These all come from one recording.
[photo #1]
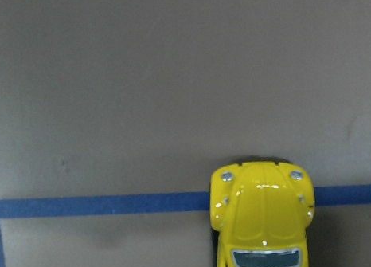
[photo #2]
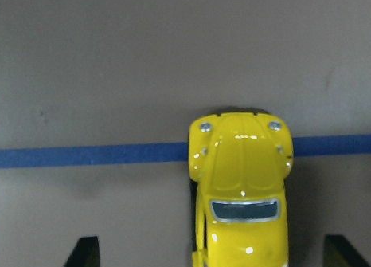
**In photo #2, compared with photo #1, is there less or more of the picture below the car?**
more

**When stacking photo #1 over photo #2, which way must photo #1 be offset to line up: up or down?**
up

